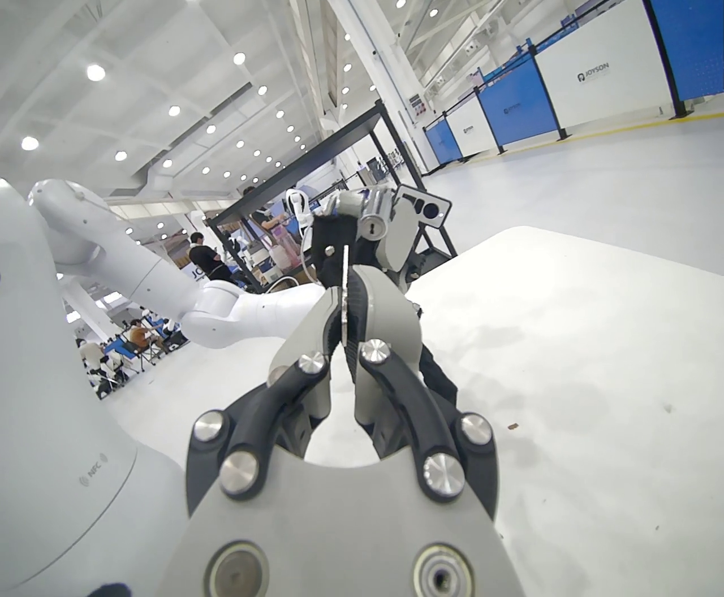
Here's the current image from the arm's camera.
As seen in the photo, which lies farther from the camera: the round silver metal cylinder at <374, 226> or the spot at <216, 34>?
That would be the spot at <216, 34>.
From the camera, how far is the spot at <91, 312>? No need to be exact.
Maybe 14 ft.
How far from the camera would you say the spot at <70, 163> is? No need to be exact.
About 12 ft.
Compute the depth of the spot at <84, 39> in camera coordinates. No need to be exact.
Approximately 8 ft.
